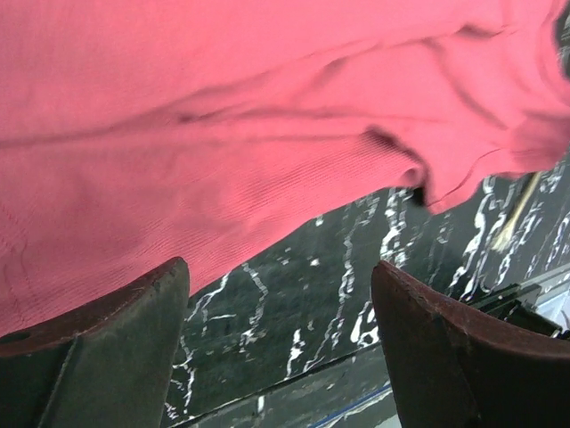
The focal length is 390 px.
Say the depth of point [115, 299]. Answer: approx. 9.8 cm
Give the depth of point [274, 68] relative to the camera. Answer: approx. 17.4 cm
How far back from the lens is point [5, 364]? Answer: approx. 5.1 cm
What's the camera's distance to point [476, 283]? Answer: approx. 42.9 cm
Please report the distance between the lens and point [503, 82]. Answer: approx. 28.8 cm
Say which is more distant from the camera: point [468, 228] or point [240, 253]. Answer: point [468, 228]
I'd like to know the distance between point [476, 283] and point [240, 253]. Answer: approx. 33.4 cm
